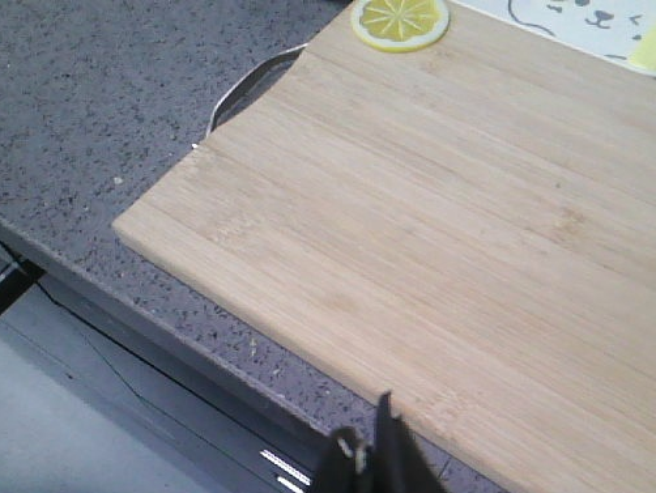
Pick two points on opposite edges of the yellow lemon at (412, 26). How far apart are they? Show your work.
Real span ~ 5.6 cm
Edge pixels: (352, 26), (447, 26)
Span in the image = 447 - 352 = 95 px
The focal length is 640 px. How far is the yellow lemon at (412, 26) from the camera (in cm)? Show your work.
Distance = focal length * real span / span in the image = 640 * 5.6 / 95 = 37.7 cm
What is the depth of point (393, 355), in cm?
27.8
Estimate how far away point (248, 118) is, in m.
0.352
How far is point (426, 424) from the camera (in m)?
0.262
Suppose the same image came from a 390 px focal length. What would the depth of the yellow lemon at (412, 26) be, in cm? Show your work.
Distance = focal length * real span / span in the image = 390 * 5.6 / 95 = 23.0 cm
